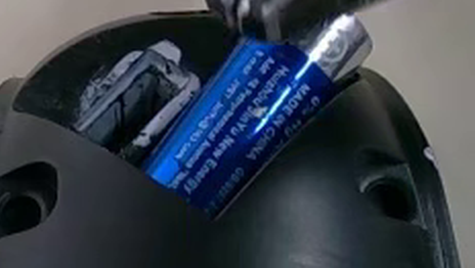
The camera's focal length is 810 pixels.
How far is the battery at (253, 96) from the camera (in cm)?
9.1
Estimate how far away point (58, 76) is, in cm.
9.8
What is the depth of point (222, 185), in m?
0.088
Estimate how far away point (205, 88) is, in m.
0.091
